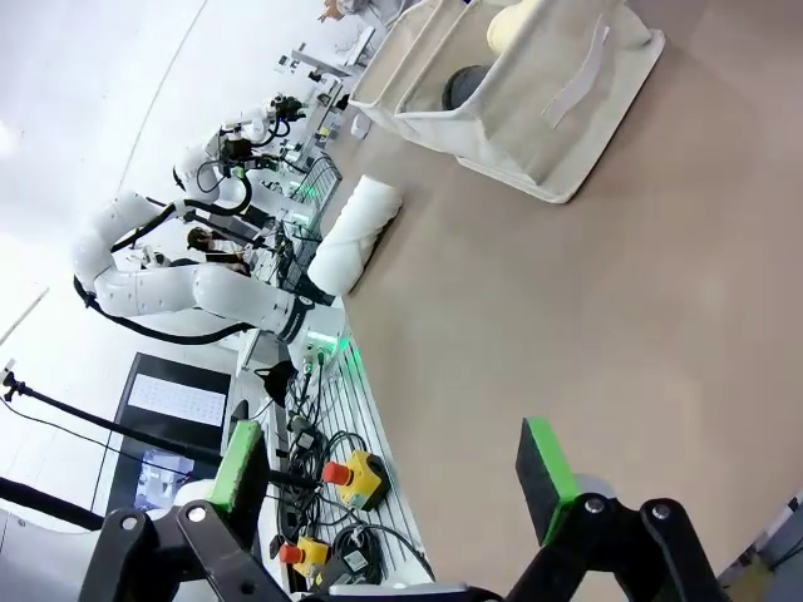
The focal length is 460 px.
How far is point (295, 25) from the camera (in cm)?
394.2
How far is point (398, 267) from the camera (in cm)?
66.7
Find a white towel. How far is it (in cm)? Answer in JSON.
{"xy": [374, 203], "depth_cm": 72.0}
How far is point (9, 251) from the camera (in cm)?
310.6
